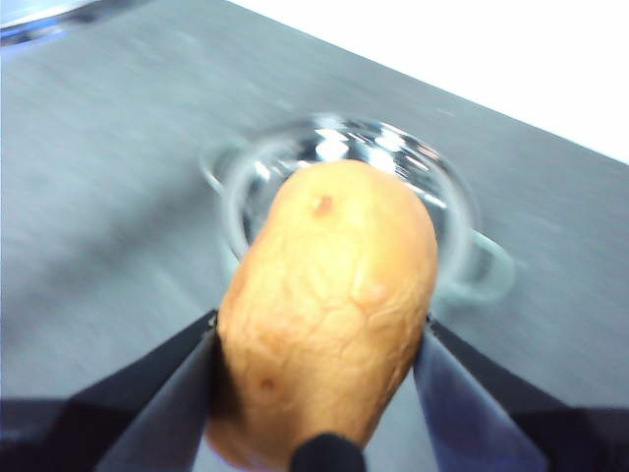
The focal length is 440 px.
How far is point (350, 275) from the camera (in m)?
0.094
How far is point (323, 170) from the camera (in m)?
0.113
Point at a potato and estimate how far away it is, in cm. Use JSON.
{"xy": [321, 314], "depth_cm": 9.2}
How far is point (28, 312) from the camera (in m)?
0.475
